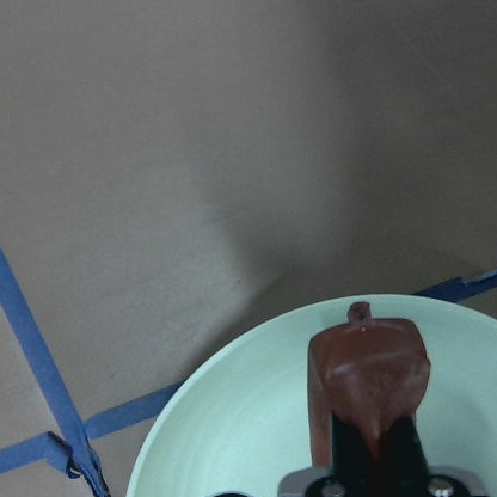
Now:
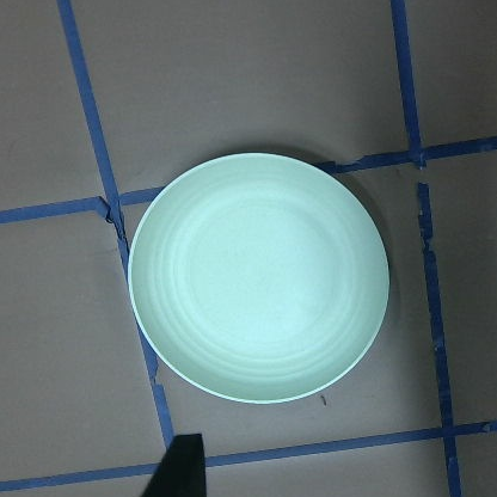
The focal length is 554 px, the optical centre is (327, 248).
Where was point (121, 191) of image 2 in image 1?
[86, 415]
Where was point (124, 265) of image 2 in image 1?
out of view
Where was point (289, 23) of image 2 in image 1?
[337, 54]
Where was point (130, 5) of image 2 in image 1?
[43, 81]
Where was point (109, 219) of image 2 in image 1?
[73, 469]
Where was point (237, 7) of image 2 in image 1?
[237, 46]
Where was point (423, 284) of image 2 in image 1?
out of view
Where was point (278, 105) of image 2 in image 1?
[344, 202]
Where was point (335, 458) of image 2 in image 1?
out of view
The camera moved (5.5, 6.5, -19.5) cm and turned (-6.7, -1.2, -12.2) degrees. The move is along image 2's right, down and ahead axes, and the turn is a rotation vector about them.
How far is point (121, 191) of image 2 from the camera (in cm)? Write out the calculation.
Match in image 1: (86, 415)
Lens distortion: small
Without the rotation = (86, 415) rotated by (6.7, 1.2, 12.2) degrees = (83, 295)
Parallax in y = 295 - 191 = 104 px
Pixels from centre = 295 - 248 = 47 px
Depth = (focal length × move down - pixels from centre × move ahead) / parallax = (554 × 6.5 - 47 × (-19.5)) / 104 = (3601 - (-916.5)) / 104 = 4517.5 / 104 = 43.4 cm
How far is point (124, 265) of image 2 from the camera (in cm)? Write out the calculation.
Match in image 1: out of view, so can't triangulate
Depth ≈ 45.3 cm
